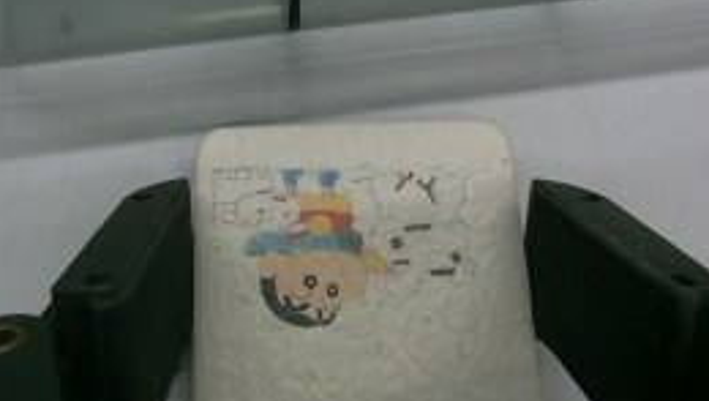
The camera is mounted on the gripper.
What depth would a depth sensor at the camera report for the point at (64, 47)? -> Its depth is about 10cm.
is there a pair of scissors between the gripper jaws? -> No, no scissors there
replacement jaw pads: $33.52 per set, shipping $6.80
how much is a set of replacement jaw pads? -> $33.52
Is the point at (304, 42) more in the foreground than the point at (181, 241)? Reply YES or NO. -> NO
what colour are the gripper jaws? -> The gripper jaws are black.
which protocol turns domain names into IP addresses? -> DNS
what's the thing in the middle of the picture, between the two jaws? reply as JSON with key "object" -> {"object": "off-white flat piece with rounded corners and a cartoon print"}
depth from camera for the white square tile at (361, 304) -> 9cm from the camera.
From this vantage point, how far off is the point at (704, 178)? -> Approximately 13cm.
